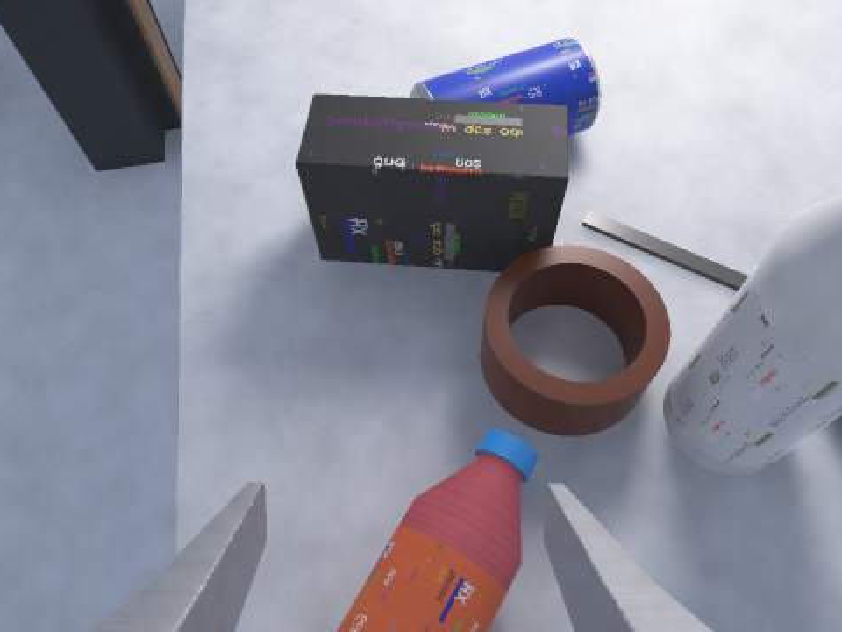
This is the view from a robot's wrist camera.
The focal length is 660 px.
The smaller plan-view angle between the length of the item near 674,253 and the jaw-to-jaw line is 31°.
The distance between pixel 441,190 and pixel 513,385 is 11.7 centimeters.
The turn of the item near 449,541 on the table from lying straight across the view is 60°.
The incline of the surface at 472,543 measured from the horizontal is 13°.
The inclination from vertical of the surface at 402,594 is 71°.
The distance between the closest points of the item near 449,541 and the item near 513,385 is 2.6 centimeters.
